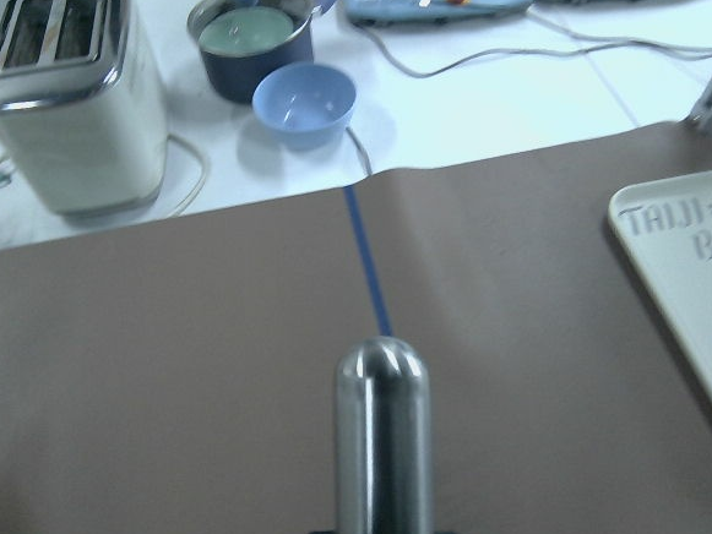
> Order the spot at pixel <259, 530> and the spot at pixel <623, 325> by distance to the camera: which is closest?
The spot at pixel <259, 530>.
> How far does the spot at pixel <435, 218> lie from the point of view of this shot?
53.1 cm.
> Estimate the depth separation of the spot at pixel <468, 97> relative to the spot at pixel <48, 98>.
22.9 cm.
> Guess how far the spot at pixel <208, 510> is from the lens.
39.7 cm.
